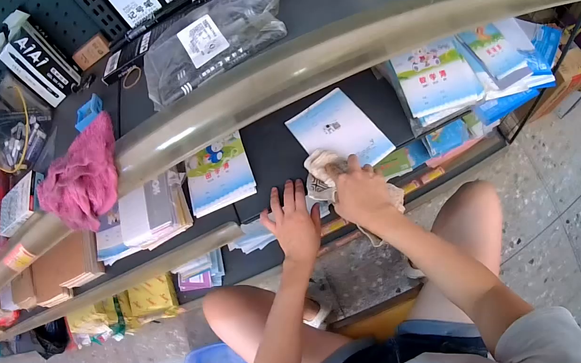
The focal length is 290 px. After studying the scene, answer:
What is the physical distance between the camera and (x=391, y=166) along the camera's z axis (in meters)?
0.949

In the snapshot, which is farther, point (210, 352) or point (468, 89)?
point (210, 352)

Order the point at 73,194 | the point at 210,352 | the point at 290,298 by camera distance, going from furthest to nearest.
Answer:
the point at 210,352, the point at 290,298, the point at 73,194

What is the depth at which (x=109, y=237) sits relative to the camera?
1.992 ft

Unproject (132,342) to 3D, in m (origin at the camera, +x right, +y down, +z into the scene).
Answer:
(-0.773, 0.770, 1.091)

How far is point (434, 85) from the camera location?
0.500 m

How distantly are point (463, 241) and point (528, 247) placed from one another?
77.9 centimetres

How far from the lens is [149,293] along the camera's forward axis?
950mm

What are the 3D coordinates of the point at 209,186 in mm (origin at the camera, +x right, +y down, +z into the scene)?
(-170, 10, 594)

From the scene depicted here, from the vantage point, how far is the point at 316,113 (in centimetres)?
59.8

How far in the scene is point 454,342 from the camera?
423 millimetres

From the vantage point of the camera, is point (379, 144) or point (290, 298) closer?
point (290, 298)

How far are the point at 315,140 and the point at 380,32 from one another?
34.5cm

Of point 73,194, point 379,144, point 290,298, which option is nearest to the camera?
point 73,194

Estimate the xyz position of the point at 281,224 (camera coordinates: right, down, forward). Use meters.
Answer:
(-0.016, 0.077, 0.510)

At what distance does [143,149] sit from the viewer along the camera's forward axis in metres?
0.255

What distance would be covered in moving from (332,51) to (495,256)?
19.39 inches

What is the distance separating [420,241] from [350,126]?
276mm

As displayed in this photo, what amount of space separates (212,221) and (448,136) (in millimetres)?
811

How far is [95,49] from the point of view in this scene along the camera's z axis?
35.2cm

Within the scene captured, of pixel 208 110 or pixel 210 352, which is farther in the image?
pixel 210 352

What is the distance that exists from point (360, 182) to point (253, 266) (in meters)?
0.647

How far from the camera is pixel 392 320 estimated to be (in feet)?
1.900
